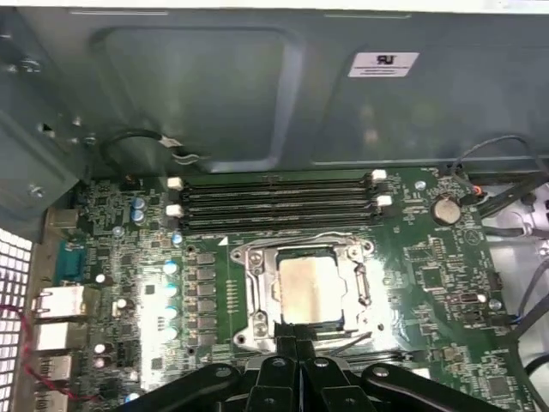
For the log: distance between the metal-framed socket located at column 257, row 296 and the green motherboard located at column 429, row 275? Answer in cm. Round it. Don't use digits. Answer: Thirteen centimetres
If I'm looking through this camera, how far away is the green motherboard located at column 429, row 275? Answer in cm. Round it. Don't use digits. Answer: Twenty-five centimetres
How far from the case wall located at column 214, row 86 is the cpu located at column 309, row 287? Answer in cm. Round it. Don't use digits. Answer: Fourteen centimetres
